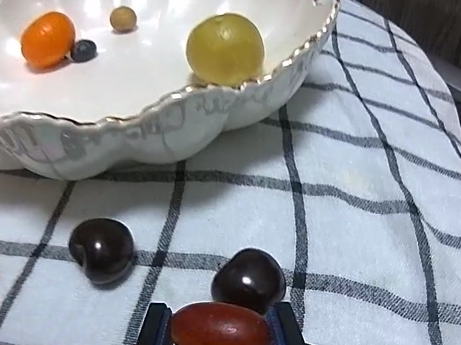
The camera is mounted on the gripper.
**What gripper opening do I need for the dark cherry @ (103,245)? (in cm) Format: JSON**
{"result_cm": 2.5}

